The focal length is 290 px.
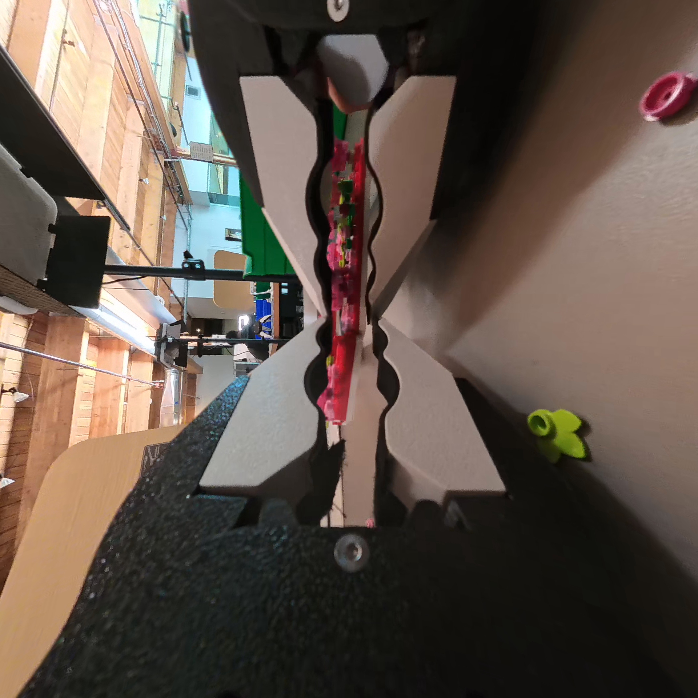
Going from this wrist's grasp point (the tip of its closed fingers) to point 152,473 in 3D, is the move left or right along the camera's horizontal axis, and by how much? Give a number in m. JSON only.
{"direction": "left", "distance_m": 0.044}

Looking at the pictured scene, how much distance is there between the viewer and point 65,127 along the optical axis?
13.024 feet

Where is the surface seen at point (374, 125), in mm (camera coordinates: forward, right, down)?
(95, 8, -73)

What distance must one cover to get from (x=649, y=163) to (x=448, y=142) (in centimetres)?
5.3

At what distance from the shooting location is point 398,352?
4.18 inches

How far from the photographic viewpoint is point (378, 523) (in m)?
0.197

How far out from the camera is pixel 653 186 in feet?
0.207

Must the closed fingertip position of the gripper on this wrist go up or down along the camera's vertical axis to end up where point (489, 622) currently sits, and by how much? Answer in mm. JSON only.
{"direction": "down", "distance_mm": 55}

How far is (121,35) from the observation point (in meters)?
4.580

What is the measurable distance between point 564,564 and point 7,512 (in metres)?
5.085

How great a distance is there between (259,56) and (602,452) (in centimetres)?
14.6

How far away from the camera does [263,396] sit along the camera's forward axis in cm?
8.7

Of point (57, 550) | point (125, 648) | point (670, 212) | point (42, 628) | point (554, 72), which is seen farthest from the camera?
point (57, 550)

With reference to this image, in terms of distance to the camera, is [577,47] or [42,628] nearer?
[577,47]

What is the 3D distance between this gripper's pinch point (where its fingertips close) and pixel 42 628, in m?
0.509

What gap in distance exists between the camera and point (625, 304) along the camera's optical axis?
68mm

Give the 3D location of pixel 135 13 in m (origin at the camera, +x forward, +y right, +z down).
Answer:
(4.375, -3.196, -5.011)

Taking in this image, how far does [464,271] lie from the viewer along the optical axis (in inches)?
4.80

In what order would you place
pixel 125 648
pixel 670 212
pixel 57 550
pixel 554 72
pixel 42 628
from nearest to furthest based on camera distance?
pixel 125 648, pixel 670 212, pixel 554 72, pixel 42 628, pixel 57 550

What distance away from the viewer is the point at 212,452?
7.0cm

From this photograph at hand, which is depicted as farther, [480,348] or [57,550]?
[57,550]

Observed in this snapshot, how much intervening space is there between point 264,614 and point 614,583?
0.081 m

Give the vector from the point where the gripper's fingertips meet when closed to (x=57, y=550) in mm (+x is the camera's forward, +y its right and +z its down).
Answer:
(216, -367, 269)

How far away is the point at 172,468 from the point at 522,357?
0.338 feet

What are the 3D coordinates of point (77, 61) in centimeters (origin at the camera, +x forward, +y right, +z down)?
(419.8, -389.6, -412.0)

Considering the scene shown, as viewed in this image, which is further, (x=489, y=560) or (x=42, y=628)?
(x=42, y=628)

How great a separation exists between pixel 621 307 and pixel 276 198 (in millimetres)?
115
